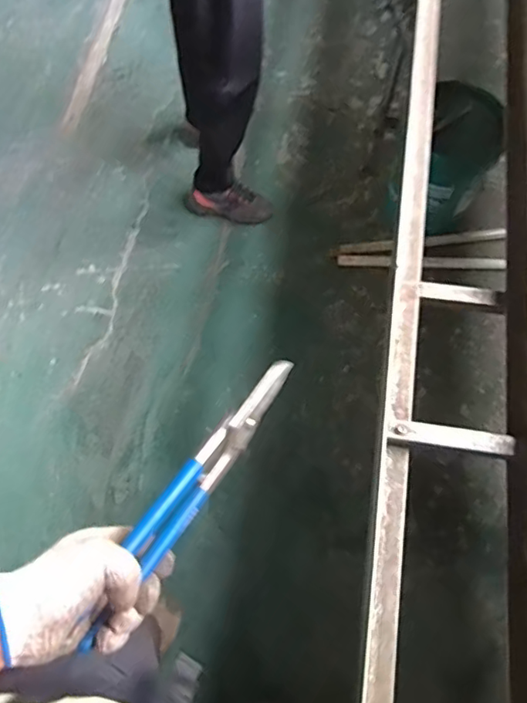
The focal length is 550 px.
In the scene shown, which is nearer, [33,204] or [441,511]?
[441,511]

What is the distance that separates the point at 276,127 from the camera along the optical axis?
208.8 centimetres

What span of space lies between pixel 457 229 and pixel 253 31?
2.844 ft

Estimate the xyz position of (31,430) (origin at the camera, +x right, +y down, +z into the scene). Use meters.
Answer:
(-0.671, 0.229, 1.601)

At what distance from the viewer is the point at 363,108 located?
6.951 feet

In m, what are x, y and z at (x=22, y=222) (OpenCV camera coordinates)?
(-0.815, -0.434, 1.919)

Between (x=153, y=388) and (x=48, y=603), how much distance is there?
1241 mm

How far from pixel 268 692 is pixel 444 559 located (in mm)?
577

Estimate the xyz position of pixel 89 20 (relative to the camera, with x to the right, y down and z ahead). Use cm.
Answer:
(-69.6, -132.5, 231.6)

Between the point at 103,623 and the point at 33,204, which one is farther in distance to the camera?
the point at 33,204

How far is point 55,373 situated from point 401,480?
1267 millimetres

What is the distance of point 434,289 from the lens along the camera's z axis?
0.816 metres

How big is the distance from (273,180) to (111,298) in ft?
2.342

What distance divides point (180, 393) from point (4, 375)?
0.532m

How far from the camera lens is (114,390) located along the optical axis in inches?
64.89

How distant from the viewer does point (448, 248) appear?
1810mm

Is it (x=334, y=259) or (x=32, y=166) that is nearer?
(x=334, y=259)

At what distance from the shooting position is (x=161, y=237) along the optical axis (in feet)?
6.127

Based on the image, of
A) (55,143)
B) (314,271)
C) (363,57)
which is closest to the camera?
(314,271)

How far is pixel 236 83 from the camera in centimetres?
154.3

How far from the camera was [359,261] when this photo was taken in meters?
1.786

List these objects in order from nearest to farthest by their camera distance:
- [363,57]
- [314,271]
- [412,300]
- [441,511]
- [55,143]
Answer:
[412,300] → [441,511] → [314,271] → [55,143] → [363,57]

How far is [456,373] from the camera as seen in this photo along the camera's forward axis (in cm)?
169.2
